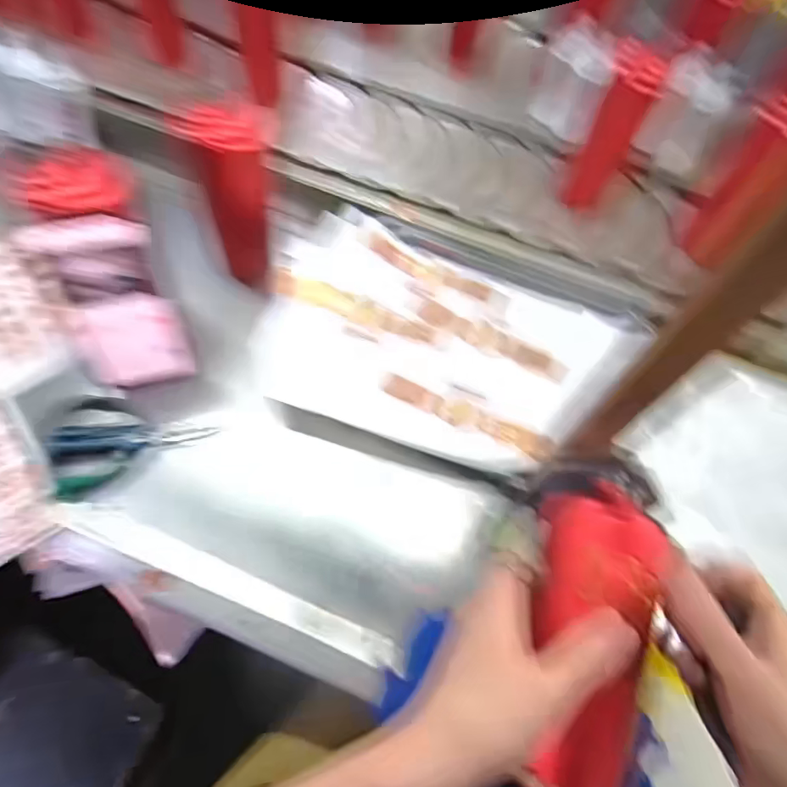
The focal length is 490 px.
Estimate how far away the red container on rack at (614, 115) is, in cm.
56.0
